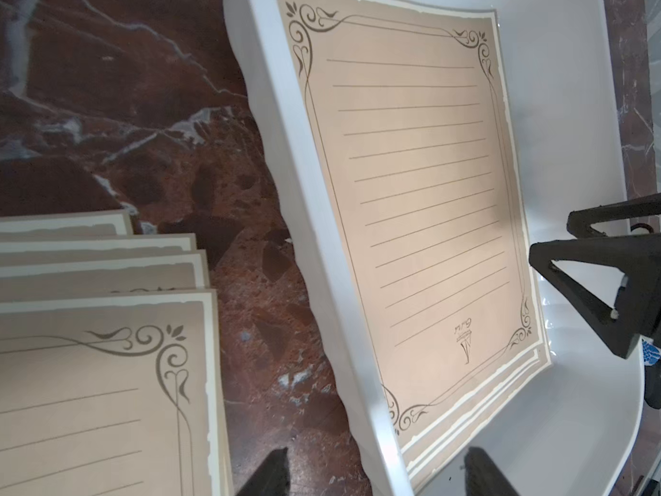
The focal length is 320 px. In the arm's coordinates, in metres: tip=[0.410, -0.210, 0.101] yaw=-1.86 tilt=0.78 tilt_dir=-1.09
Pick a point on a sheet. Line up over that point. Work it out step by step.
Sheet: at (179, 271)
Spot straight below the gripper: (280, 394)
Offset right in the image: about -0.046 m
Offset up in the image: about 0.056 m
Image right, in the arm's axes = (cos(yaw), sin(yaw)) = (cos(-1.86), sin(-1.86)) = (-0.285, -0.958)
Image up, in the arm's axes = (-sin(yaw), cos(yaw)) = (0.958, -0.285)
Move = offset right * image right + offset up * image up = -0.046 * (-0.285, -0.958) + 0.056 * (0.958, -0.285) = (0.067, 0.028) m
New position = tip + move = (0.410, -0.210) + (0.067, 0.028) = (0.477, -0.182) m
Length of the move = sqrt(0.067^2 + 0.028^2) = 0.073 m
Already lined up (within 0.02 m)? 0.073 >= 0.02, so no
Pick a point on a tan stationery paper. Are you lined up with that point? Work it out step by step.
Tan stationery paper: at (400, 75)
Spot straight below the gripper: (280, 394)
Offset right in the image: about 0.069 m
Offset up in the image: about 0.175 m
Image right, in the arm's axes = (cos(yaw), sin(yaw)) = (cos(-1.86), sin(-1.86)) = (-0.285, -0.958)
Image up, in the arm's axes = (-sin(yaw), cos(yaw)) = (0.958, -0.285)
Move = offset right * image right + offset up * image up = 0.069 * (-0.285, -0.958) + 0.175 * (0.958, -0.285) = (0.148, -0.116) m
New position = tip + move = (0.410, -0.210) + (0.148, -0.116) = (0.558, -0.326) m
Length of the move = sqrt(0.148^2 + (-0.116)^2) = 0.188 m
Lined up (within 0.02 m)? 0.188 >= 0.02, so no
